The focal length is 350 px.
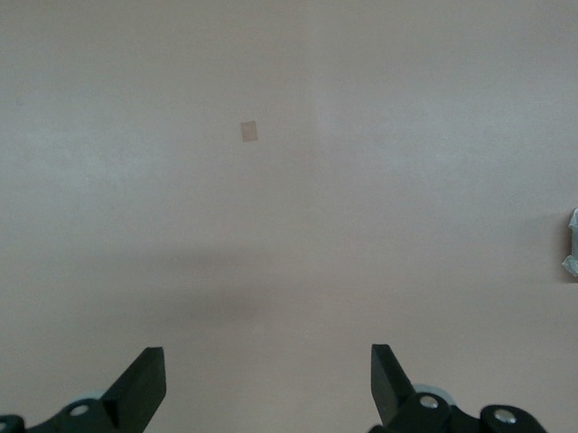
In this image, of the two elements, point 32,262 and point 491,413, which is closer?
point 491,413

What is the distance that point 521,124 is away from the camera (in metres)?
0.509

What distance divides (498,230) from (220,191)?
0.429 meters

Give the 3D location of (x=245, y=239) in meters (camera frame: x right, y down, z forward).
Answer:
(-0.073, 0.030, 0.551)

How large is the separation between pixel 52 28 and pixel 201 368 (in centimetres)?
59.0

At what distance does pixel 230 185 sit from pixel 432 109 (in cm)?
32.3

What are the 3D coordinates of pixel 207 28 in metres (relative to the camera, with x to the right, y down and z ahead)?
(-0.128, -0.291, 0.526)

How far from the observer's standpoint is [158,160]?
0.549m

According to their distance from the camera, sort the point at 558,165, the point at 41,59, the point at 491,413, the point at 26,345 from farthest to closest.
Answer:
the point at 26,345 → the point at 41,59 → the point at 558,165 → the point at 491,413

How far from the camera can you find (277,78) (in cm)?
52.6

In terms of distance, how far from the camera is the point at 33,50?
547mm

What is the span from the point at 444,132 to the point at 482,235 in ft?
0.548

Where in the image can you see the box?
(576, 244)

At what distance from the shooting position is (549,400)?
21.36 inches

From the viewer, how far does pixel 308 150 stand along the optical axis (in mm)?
533

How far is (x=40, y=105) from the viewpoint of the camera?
554mm

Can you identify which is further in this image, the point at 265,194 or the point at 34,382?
the point at 34,382

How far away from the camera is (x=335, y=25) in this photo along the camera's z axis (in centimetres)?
51.4
